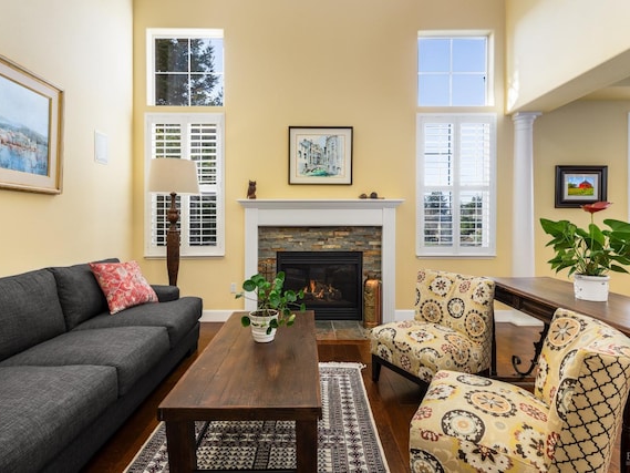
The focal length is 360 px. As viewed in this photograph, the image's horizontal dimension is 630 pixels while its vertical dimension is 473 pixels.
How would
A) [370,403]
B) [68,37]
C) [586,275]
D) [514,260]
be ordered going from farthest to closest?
1. [514,260]
2. [68,37]
3. [370,403]
4. [586,275]

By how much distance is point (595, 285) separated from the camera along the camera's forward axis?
6.68 feet

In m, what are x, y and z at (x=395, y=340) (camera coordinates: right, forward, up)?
(0.56, 2.52, -0.73)

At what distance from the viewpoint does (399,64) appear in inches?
171

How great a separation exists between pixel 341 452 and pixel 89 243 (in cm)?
294

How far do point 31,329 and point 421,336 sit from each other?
2436mm

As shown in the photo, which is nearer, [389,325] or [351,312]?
[389,325]

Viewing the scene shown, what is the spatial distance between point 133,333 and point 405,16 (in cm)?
445

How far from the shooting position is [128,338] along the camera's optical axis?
7.32ft

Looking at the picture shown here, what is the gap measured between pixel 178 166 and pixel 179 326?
1.60m

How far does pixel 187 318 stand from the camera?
294cm

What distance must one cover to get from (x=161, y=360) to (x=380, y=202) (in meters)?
2.78

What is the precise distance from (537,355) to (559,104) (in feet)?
9.10

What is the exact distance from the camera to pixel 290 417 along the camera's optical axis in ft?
4.63

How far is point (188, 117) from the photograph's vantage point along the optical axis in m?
4.29

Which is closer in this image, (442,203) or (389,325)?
(389,325)

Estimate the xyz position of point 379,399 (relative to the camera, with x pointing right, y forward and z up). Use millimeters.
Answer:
(443, 2501, -1124)

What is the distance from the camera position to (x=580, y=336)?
57.3 inches

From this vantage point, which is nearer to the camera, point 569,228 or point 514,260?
point 569,228

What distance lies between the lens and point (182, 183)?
352cm

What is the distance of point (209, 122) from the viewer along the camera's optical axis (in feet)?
14.1

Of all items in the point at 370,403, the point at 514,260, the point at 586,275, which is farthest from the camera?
the point at 514,260

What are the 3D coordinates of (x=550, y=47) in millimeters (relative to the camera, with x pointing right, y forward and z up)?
(2247, 3470, 1805)
